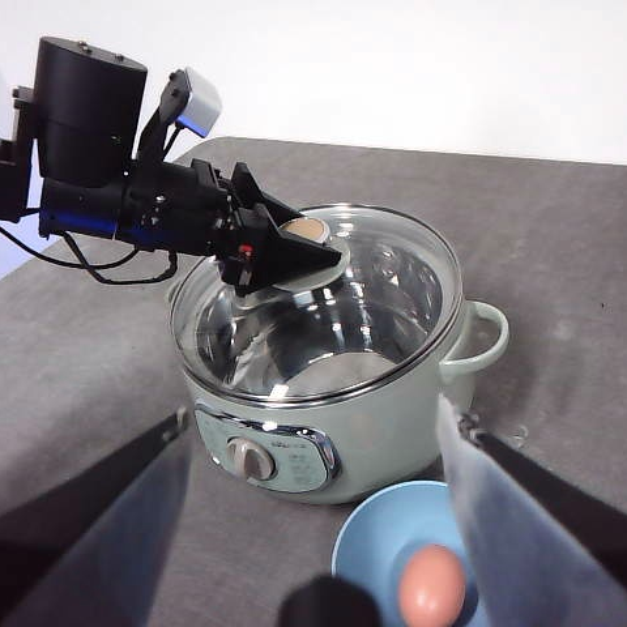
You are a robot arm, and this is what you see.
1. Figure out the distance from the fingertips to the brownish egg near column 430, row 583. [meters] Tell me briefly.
The brownish egg near column 430, row 583 is 0.292 meters away.
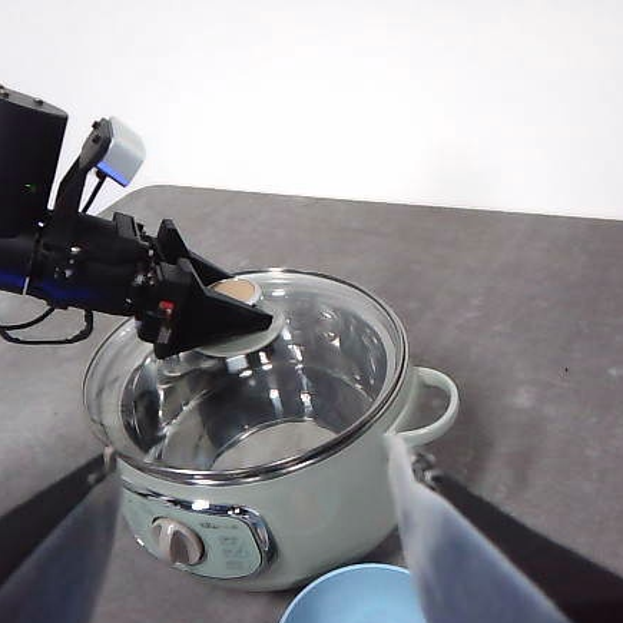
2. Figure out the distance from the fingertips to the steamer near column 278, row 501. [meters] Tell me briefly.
The steamer near column 278, row 501 is 0.266 meters away.
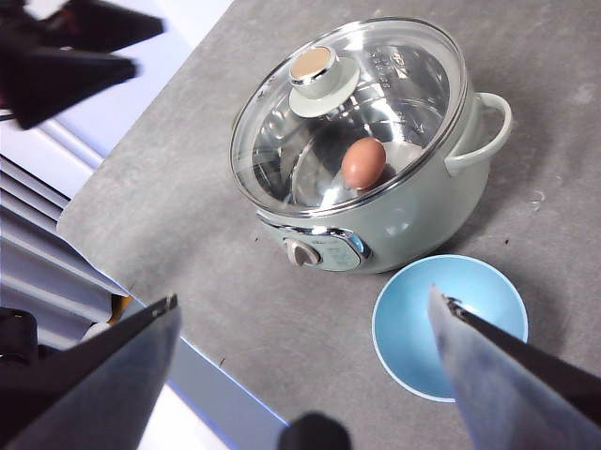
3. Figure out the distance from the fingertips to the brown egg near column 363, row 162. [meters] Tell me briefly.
The brown egg near column 363, row 162 is 0.301 meters away.
